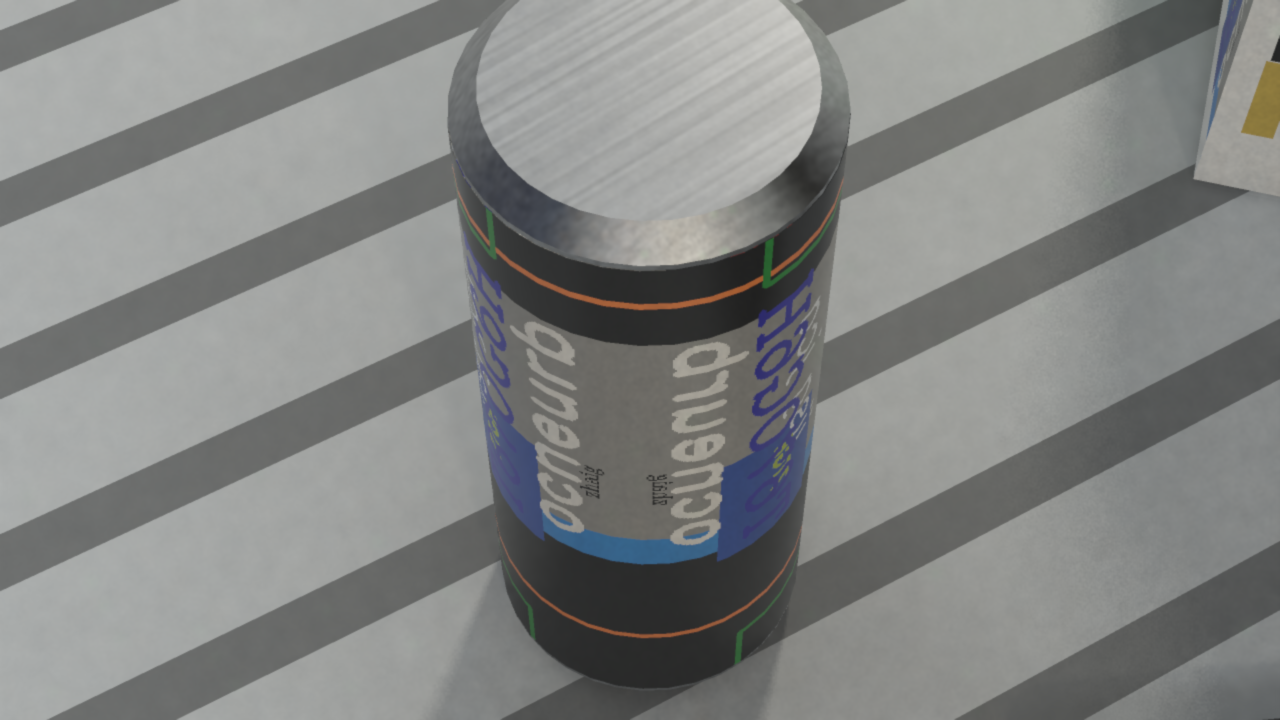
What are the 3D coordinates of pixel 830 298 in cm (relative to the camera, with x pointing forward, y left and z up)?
(42.7, -3.7, 1.2)

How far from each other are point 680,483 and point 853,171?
0.472ft

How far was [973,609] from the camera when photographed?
39.0 centimetres

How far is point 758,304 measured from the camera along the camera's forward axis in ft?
0.938

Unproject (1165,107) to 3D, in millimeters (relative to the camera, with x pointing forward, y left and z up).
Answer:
(453, -109, 53)

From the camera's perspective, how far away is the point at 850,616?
389mm

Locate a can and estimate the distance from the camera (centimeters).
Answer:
(649, 315), 28.1 centimeters

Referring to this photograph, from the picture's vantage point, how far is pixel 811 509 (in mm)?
401

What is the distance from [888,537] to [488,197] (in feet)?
0.482

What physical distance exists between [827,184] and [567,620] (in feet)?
0.368

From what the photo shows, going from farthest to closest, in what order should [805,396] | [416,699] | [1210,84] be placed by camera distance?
[1210,84] → [416,699] → [805,396]

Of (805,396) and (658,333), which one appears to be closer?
(658,333)

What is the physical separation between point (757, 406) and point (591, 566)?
49 millimetres

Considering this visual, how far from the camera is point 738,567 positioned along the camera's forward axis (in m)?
0.348

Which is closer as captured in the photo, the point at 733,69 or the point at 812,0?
the point at 733,69

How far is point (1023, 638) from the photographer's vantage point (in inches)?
15.22

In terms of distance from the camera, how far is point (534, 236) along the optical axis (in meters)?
0.274

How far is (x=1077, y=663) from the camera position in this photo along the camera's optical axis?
38.4cm
